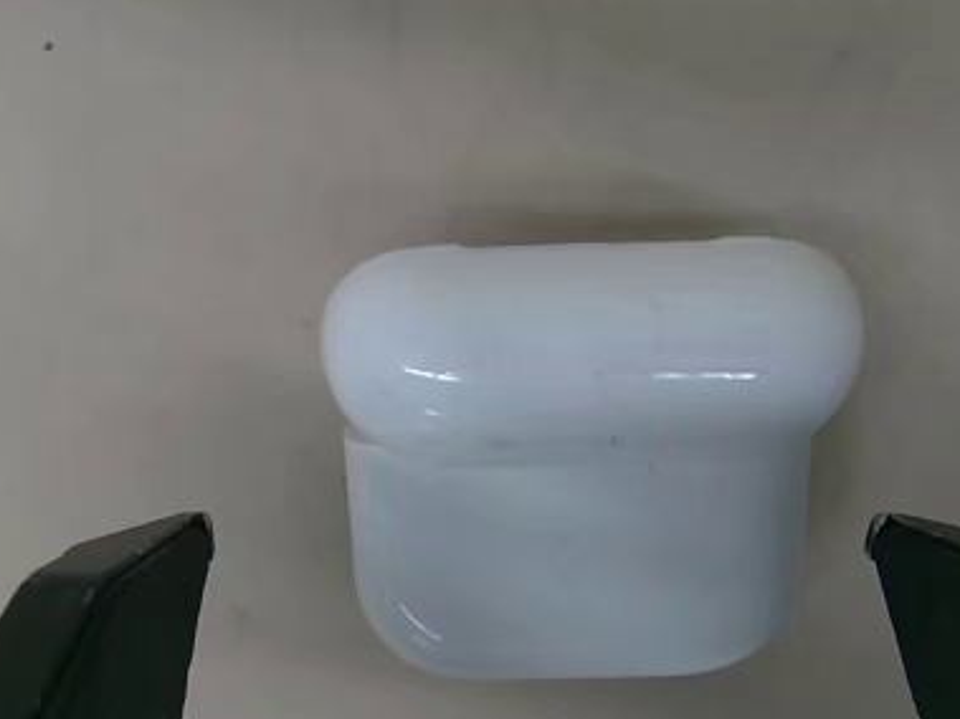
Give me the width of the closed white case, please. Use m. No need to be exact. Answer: 0.05 m
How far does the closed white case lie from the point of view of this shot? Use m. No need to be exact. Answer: 0.09 m
